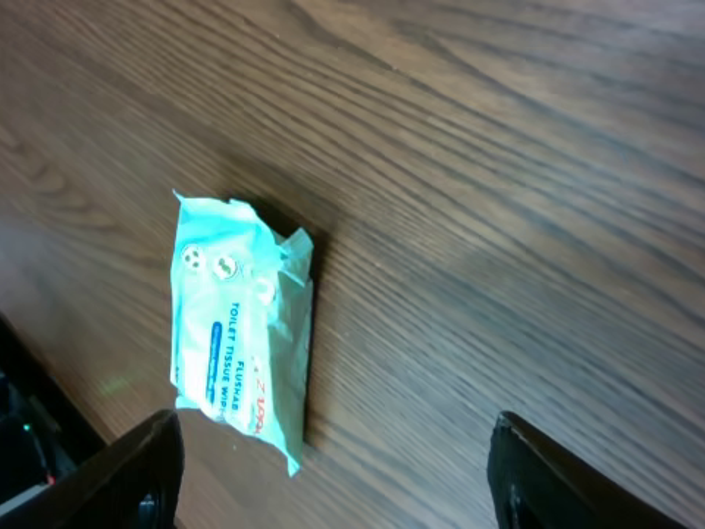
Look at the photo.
Going by depth from the camera, is point (479, 102) the nearer one relative to point (219, 80)?
Answer:
Yes
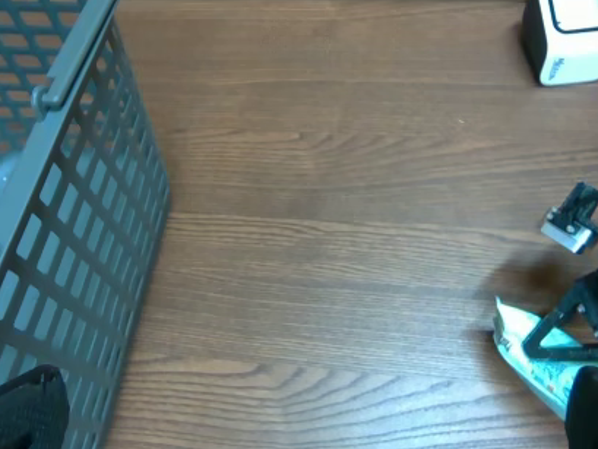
Going by depth from the camera, is point (237, 435) the nearer one relative to point (233, 95)?
Answer:
Yes
